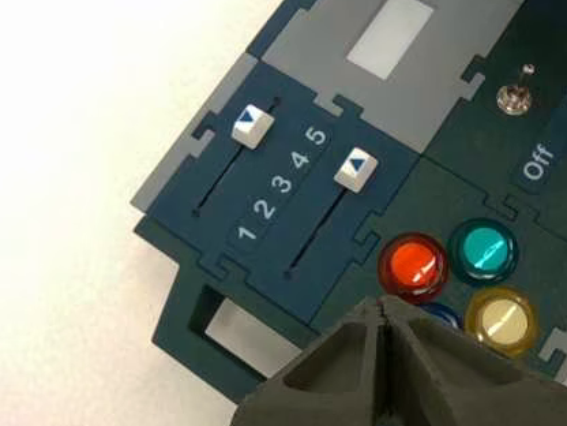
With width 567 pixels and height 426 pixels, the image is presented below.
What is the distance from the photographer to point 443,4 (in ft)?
1.01

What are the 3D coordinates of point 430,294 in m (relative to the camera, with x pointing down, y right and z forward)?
(0.037, 0.068, 0.266)

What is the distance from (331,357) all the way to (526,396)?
3.3 centimetres

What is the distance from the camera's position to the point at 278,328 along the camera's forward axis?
0.910 feet

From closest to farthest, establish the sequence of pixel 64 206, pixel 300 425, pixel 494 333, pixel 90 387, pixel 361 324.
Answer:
pixel 300 425
pixel 361 324
pixel 494 333
pixel 90 387
pixel 64 206

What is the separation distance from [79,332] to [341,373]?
32.4 centimetres

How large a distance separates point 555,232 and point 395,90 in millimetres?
105

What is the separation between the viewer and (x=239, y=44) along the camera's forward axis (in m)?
0.42

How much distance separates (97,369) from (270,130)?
0.19 m

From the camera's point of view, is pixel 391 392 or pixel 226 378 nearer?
pixel 391 392

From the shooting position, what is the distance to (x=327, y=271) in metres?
0.28

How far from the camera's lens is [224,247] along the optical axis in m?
0.29

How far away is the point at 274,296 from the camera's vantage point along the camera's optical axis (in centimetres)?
28.1

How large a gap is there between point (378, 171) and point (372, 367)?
0.657ft

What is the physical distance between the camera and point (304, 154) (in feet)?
0.97

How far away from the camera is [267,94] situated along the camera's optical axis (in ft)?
1.01

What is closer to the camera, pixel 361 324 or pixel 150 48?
pixel 361 324

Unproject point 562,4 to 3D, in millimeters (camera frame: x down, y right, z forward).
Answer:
(-109, 146, 297)

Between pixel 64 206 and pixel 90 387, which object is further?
pixel 64 206

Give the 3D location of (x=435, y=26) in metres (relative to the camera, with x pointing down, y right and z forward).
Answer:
(-0.098, 0.080, 0.305)

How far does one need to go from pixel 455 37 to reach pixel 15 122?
0.30 meters

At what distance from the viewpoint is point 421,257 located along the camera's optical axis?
0.874 feet

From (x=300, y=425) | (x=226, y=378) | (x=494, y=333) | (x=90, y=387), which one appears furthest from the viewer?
(x=90, y=387)
